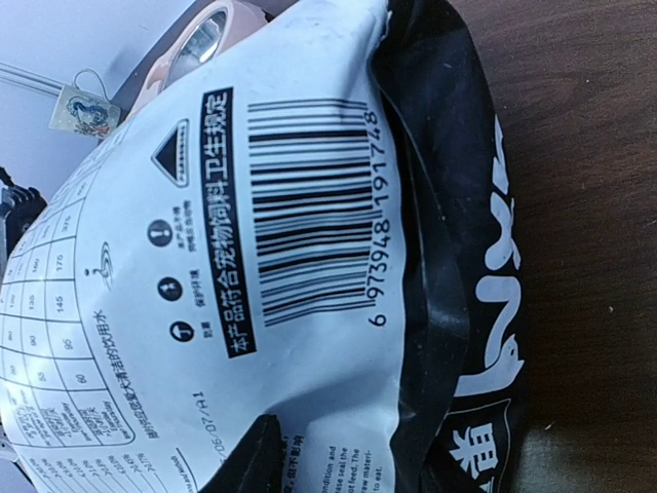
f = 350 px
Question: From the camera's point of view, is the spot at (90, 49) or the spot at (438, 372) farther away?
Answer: spot at (90, 49)

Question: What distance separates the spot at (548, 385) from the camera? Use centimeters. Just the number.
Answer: 12.2

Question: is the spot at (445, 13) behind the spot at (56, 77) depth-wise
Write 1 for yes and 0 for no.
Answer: 0

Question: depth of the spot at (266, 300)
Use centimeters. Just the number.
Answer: 8.0

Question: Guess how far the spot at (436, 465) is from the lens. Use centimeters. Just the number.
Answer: 6.4

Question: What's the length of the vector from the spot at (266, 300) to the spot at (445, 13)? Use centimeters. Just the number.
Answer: 9.4

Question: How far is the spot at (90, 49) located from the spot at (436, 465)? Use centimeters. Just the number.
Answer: 88.2

